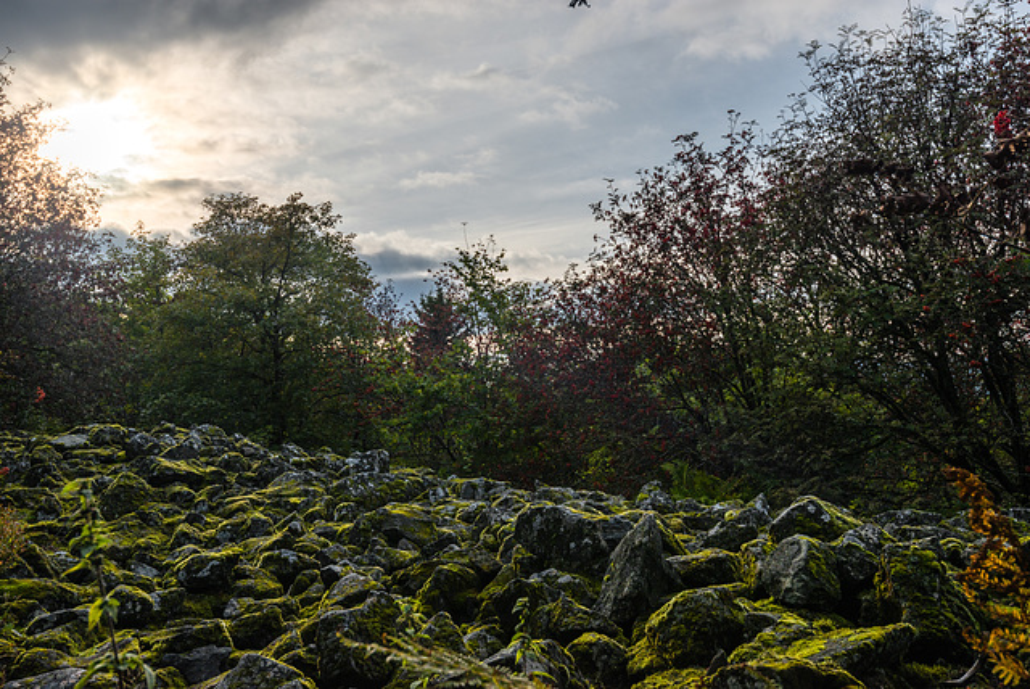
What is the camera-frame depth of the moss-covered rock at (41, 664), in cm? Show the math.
Edge pixels: (7, 674), (68, 656)
True size across the view ≈ 39.5 cm
Size in pixels = sqrt((68 - 7)^2 + (674 - 656)^2) = 64 px
Focal length ≈ 650 px
Distance = focal length * true size / size in pixels = 650 * 39.5 / 64 = 401.2 cm
